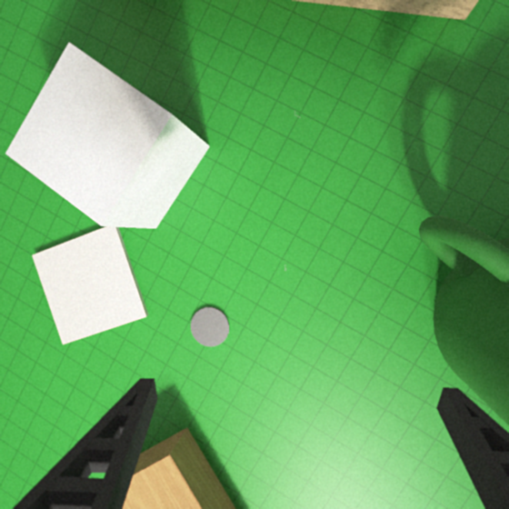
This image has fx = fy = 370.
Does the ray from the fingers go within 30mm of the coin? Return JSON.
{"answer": false}

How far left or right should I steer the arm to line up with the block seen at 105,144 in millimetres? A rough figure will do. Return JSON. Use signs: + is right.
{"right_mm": -81}

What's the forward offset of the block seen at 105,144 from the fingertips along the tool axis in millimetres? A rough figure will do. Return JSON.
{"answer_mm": 91}

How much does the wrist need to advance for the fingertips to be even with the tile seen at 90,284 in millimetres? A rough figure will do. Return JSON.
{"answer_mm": 118}

